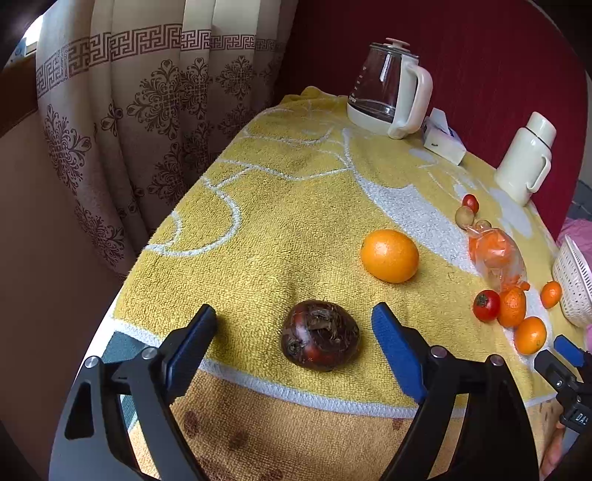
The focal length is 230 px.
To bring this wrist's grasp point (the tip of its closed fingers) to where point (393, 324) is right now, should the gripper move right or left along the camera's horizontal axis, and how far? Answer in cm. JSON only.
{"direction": "right", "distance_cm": 4.5}

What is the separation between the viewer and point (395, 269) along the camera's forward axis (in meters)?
0.144

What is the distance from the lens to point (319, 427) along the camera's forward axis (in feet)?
0.298

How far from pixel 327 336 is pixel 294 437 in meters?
0.060

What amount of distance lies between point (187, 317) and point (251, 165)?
0.174 m

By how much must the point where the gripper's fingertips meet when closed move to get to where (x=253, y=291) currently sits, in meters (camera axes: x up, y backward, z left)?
(0.007, -0.001, 0.023)

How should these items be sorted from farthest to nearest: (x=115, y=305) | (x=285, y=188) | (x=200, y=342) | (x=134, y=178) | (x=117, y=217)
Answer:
(x=134, y=178), (x=117, y=217), (x=285, y=188), (x=115, y=305), (x=200, y=342)

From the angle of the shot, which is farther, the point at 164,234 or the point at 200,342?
the point at 164,234

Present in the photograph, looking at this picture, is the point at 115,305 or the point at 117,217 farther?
the point at 117,217

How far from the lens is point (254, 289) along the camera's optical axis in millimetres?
133

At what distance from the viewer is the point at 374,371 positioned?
4.42 inches

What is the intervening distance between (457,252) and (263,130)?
28.8 cm

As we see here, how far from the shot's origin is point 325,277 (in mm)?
154

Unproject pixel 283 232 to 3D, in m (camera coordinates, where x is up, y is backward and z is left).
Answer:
(0.009, -0.172, 0.008)

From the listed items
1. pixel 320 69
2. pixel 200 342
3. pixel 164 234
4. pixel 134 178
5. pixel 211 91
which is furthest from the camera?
pixel 320 69

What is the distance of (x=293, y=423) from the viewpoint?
0.091 metres

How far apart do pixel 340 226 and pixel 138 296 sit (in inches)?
6.48

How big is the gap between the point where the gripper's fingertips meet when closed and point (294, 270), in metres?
0.026

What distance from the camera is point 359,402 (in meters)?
0.100

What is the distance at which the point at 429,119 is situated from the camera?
1.264ft

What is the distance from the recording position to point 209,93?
0.524 m

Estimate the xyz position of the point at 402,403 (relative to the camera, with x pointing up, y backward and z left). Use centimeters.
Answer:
(-9.4, -9.9, -6.4)

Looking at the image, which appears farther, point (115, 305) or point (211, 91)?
point (211, 91)

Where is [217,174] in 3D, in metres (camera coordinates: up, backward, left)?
(0.072, -0.216, 0.077)

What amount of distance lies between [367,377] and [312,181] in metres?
0.192

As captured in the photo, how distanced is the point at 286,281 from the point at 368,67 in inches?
16.83

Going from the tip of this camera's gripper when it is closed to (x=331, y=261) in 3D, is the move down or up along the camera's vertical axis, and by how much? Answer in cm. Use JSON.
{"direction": "up", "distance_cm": 2.3}
